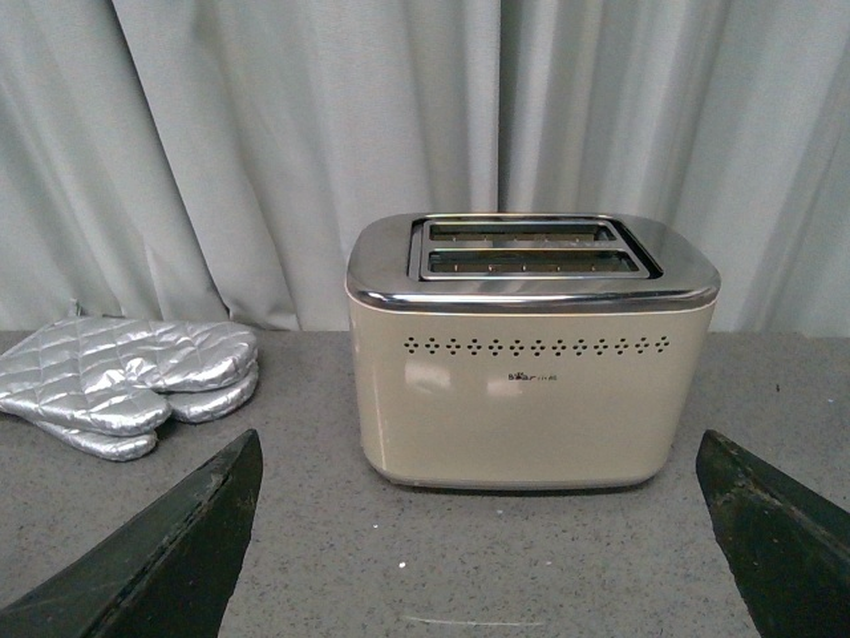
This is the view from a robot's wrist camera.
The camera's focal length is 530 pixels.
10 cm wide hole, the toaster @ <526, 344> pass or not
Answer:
no
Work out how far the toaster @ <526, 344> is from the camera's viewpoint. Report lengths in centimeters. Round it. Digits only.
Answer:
34
